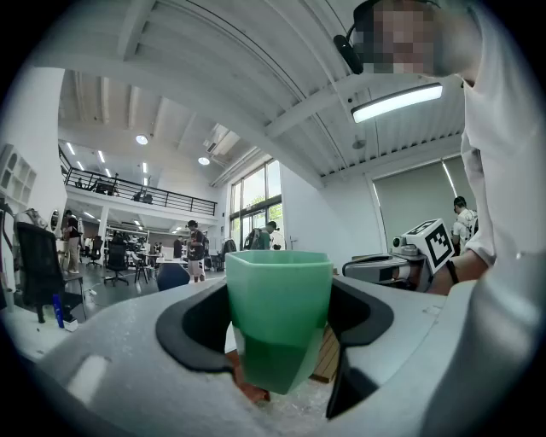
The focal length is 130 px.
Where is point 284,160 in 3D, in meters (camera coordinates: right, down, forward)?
(0.159, -0.894, 2.001)

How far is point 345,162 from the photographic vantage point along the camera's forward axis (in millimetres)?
2408

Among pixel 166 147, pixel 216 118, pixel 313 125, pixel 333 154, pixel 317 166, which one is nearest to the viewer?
pixel 216 118

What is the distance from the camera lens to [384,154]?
2.038 m

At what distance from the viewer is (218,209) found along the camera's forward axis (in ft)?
21.568

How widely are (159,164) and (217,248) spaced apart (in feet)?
17.103

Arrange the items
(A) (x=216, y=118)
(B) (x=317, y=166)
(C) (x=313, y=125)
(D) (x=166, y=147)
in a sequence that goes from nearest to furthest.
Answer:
(A) (x=216, y=118)
(C) (x=313, y=125)
(B) (x=317, y=166)
(D) (x=166, y=147)

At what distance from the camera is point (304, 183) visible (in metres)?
3.448

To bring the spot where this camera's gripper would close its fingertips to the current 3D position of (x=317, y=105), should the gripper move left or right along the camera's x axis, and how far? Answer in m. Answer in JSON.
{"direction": "right", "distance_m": 0.473}

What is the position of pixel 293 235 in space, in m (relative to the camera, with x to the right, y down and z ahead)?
(0.524, 0.555, 3.470)

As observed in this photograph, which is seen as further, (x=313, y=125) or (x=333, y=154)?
(x=333, y=154)

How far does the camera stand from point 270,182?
4818mm

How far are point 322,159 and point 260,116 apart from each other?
1458mm

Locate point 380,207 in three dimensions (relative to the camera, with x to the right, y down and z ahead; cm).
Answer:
(215.3, -16.2, 220.8)

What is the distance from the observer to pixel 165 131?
410.4 cm

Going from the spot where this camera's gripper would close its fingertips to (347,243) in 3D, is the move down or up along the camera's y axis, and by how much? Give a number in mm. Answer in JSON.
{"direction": "down", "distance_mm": 550}

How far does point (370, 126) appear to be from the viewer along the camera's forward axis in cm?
144.8

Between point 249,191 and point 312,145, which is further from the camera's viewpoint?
point 249,191

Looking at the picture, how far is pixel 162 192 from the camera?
489.1 cm

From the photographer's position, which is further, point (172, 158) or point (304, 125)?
point (172, 158)

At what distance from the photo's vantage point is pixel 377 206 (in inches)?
86.69

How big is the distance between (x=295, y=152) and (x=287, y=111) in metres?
0.787

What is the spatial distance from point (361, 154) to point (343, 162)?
39.6 cm

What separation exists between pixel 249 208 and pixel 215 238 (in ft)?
9.174

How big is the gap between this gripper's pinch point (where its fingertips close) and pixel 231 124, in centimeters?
164.3

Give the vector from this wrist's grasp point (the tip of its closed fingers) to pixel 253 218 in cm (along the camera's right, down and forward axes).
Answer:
(-85.0, 4.0, 502.6)

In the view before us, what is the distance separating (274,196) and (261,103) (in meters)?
3.241
